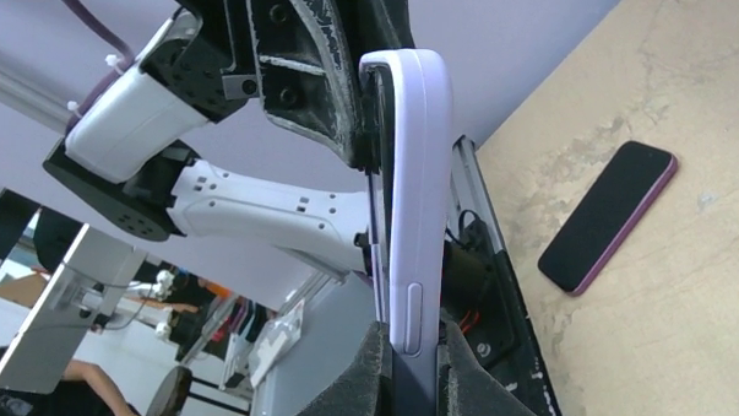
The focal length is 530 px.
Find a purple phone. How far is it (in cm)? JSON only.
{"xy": [639, 172], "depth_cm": 46.2}
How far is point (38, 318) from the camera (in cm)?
111.4
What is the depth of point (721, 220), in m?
0.39
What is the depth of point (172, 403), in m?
2.06
